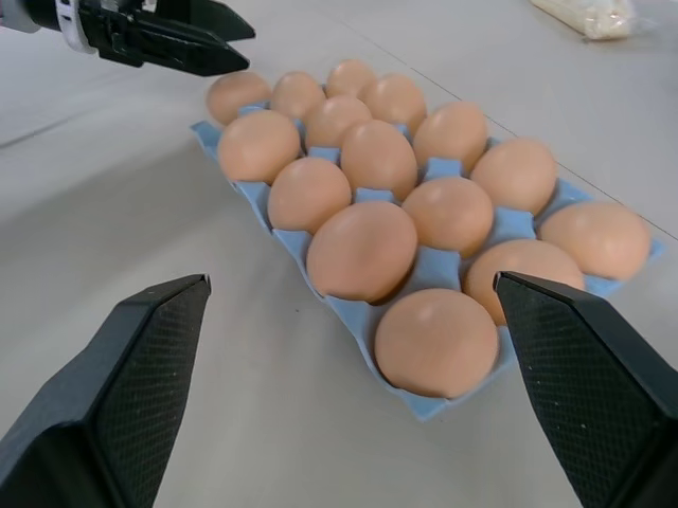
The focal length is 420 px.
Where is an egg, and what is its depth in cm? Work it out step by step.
Position in the image: (361, 254)
Opposite edges: (307, 251), (415, 251)
Size in pixels = 415 - 307 = 108 px
True size ≈ 4.6 cm
Depth = focal length × true size / size in pixels = 420 × 4.6 / 108 = 17.9 cm
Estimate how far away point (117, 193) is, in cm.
28.5
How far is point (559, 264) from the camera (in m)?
0.161
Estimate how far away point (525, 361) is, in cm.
9.1
